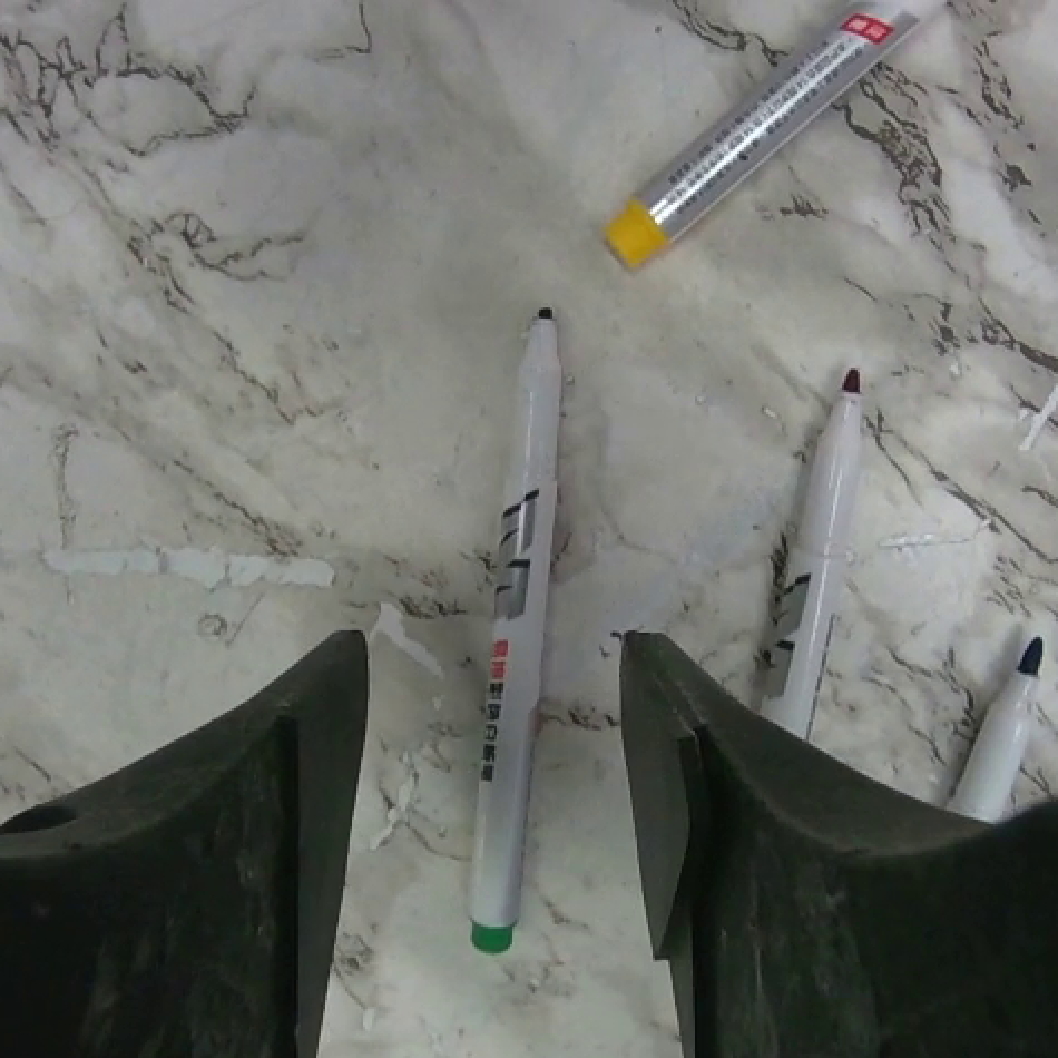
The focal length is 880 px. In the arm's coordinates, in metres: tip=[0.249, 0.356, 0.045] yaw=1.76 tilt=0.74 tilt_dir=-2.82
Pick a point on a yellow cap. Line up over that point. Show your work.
Yellow cap: pixel (631, 234)
Where the gripper would land: (507, 621)
Offset right in the image: about 0.022 m
Offset up in the image: about 0.069 m
Image right, in the arm's axes = (cos(yaw), sin(yaw)) = (cos(1.76), sin(1.76)) = (-0.188, 0.982)
Image up, in the arm's axes = (-sin(yaw), cos(yaw)) = (-0.982, -0.188)
Move = offset right * image right + offset up * image up = 0.022 * (-0.188, 0.982) + 0.069 * (-0.982, -0.188) = (-0.072, 0.009) m
Target = tip + move = (0.249, 0.356) + (-0.072, 0.009) = (0.177, 0.365) m
Distance to move = sqrt((-0.072)^2 + 0.009^2) = 0.073 m
Lined up before moving (within 0.02 m)? 0.073 >= 0.02, so no
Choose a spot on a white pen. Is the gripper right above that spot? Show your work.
White pen: pixel (526, 522)
Where the gripper would land: (507, 621)
Offset right in the image: about 0.004 m
Offset up in the image: about 0.019 m
Image right, in the arm's axes = (cos(yaw), sin(yaw)) = (cos(1.76), sin(1.76)) = (-0.188, 0.982)
Image up, in the arm's axes = (-sin(yaw), cos(yaw)) = (-0.982, -0.188)
Move = offset right * image right + offset up * image up = 0.004 * (-0.188, 0.982) + 0.019 * (-0.982, -0.188) = (-0.019, 0.000) m
Target = tip + move = (0.249, 0.356) + (-0.019, 0.000) = (0.230, 0.356) m
Distance to move = sqrt((-0.019)^2 + 0.000^2) = 0.019 m
Lined up (within 0.02 m)? 0.019 < 0.02, so yes
